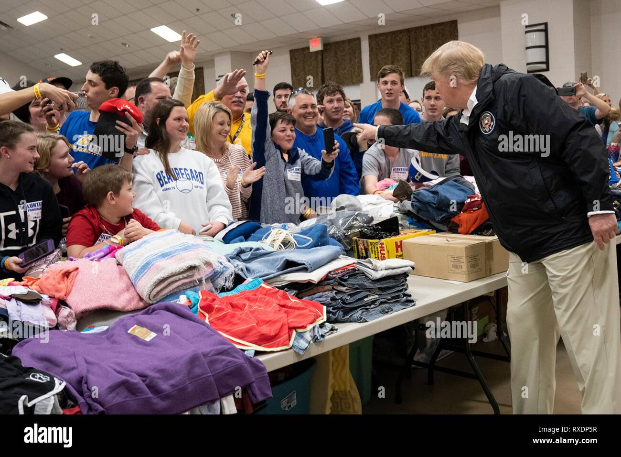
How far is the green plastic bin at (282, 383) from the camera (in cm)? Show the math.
Opposite edges: (256, 412), (309, 412)
Physical size ≈ 22.2 cm
Apparent size = 309 − 256 = 53 px
Focal length ≈ 570 px
Depth = focal length × physical size / apparent size = 570 × 22.2 / 53 = 238.8 cm
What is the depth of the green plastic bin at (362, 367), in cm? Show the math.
Opposite edges: (364, 338), (362, 405)
Physical size ≈ 35.0 cm
Apparent size = √((364 − 362)² + (405 − 338)²) = 67 px
Depth = focal length × physical size / apparent size = 570 × 35.0 / 67 = 297.8 cm
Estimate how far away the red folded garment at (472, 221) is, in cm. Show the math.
Opposite edges: (457, 228), (488, 215)
Physical size ≈ 17.4 cm
Apparent size = √((488 − 457)² + (228 − 215)²) = 34 px
Depth = focal length × physical size / apparent size = 570 × 17.4 / 34 = 291.7 cm
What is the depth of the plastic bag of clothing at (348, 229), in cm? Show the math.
Opposite edges: (315, 218), (350, 250)
Physical size ≈ 24.1 cm
Apparent size = √((350 − 315)² + (250 − 218)²) = 47 px
Depth = focal length × physical size / apparent size = 570 × 24.1 / 47 = 292.3 cm
